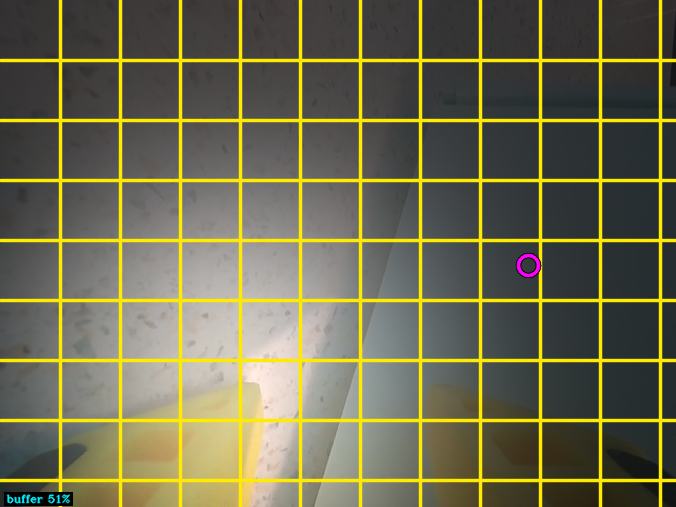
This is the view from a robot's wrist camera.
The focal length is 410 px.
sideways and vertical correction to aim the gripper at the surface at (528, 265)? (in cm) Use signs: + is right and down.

[+4.6, -2.3]

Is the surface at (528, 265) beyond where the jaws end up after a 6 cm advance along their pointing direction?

No.

